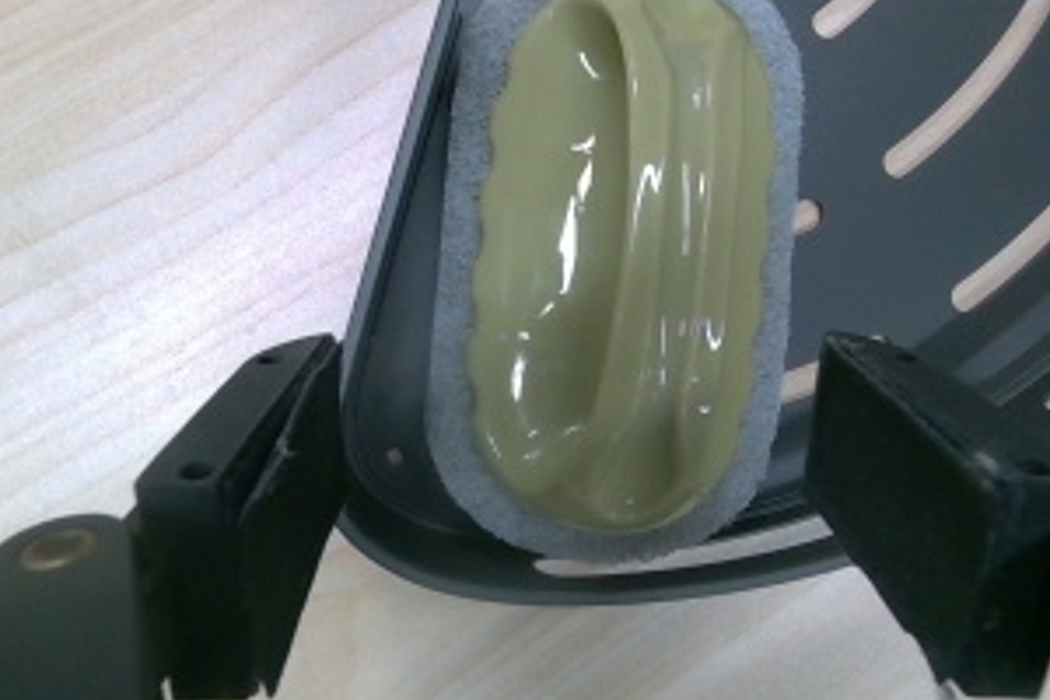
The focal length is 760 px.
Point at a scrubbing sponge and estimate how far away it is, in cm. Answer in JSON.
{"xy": [537, 523], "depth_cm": 16.3}
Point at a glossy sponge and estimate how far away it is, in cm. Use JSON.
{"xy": [610, 330], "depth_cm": 14.4}
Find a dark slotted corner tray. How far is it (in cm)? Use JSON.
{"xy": [908, 232], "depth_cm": 19.8}
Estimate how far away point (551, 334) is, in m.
0.151
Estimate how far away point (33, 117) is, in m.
0.173
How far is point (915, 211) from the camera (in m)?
0.198
